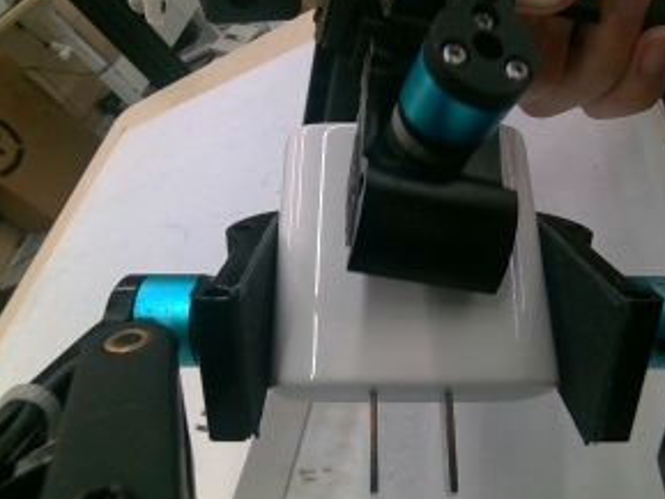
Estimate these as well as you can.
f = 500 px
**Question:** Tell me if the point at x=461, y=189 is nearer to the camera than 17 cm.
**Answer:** Yep.

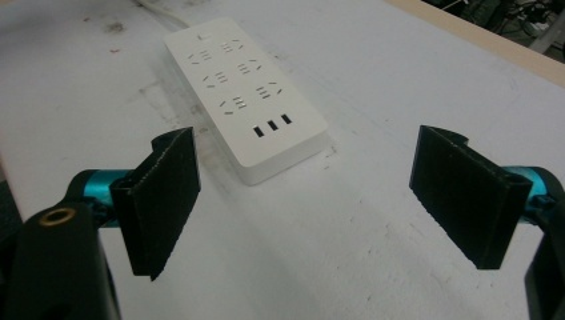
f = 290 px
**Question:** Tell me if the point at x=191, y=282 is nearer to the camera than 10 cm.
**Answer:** Nope.

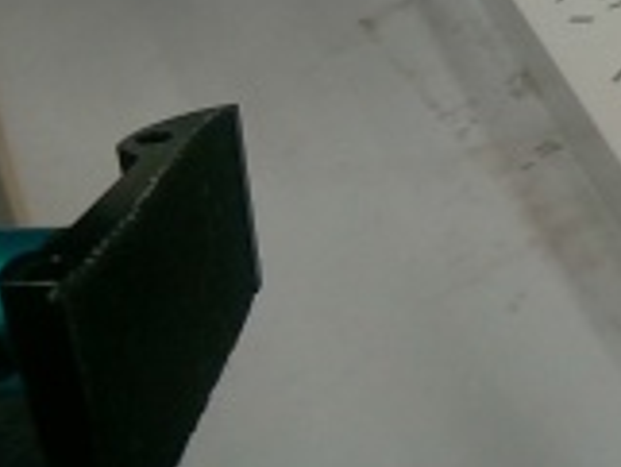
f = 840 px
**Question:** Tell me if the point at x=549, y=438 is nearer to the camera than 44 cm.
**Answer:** Yep.

